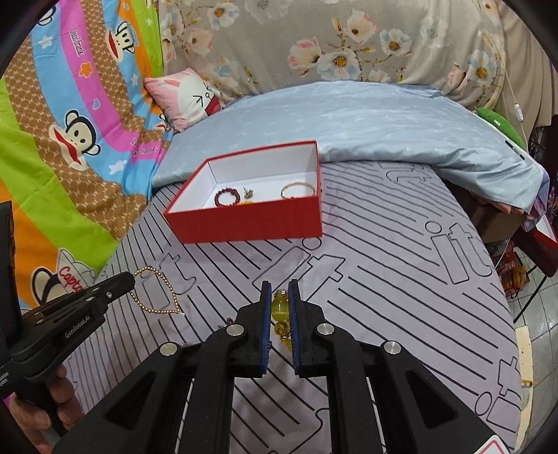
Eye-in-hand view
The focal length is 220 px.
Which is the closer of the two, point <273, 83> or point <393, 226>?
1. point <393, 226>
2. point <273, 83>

1

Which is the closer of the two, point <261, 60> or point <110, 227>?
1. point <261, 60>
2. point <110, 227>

2

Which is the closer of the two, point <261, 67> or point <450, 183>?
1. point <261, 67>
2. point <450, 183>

2

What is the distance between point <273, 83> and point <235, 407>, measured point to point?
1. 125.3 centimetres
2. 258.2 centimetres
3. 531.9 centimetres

1

